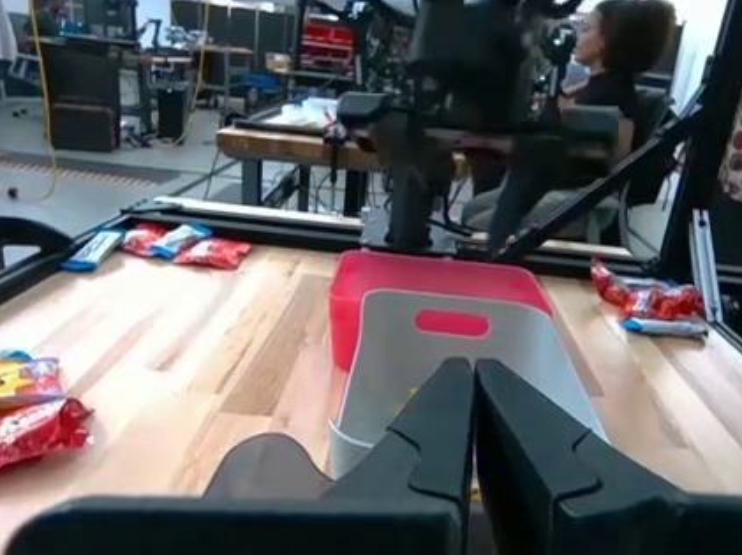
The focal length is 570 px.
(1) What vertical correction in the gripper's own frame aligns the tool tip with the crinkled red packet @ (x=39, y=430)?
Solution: down by 13.8 centimetres
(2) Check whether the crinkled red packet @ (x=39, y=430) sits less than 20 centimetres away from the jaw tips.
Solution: nope
